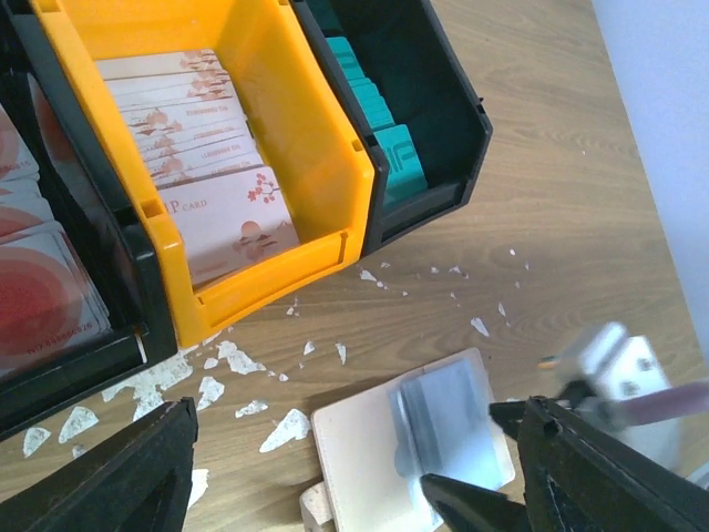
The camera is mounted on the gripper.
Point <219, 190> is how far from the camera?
253 millimetres

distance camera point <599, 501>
65 millimetres

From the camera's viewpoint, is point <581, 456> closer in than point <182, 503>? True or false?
true

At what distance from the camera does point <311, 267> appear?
250 millimetres

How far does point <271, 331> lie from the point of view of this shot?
267 millimetres

